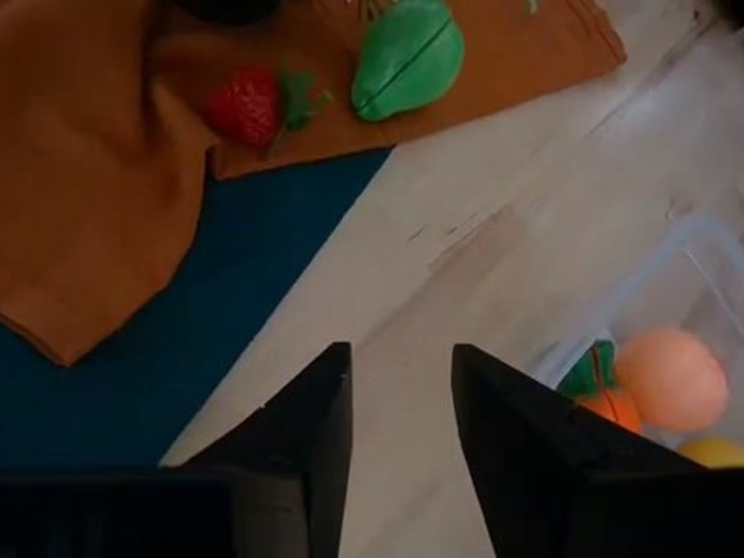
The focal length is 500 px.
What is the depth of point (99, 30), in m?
0.190
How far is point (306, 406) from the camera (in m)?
0.074
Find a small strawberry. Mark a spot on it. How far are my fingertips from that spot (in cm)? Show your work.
Where the fingertips would meet: pixel (405, 372), depth ≈ 11.0 cm
Small strawberry: pixel (264, 106), depth ≈ 20.5 cm
Ahead = object depth − fingertip depth = 20.5 − 11.0 = 9.5 cm
Right of the fingertips ≈ -4.9 cm
Down from the fingertips ≈ -9.2 cm
Total distance = √(ahead² + right² + down²) = √(9.5² + (-4.9)² + (-9.2)²) = 14.1 cm
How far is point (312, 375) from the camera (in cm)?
8.7
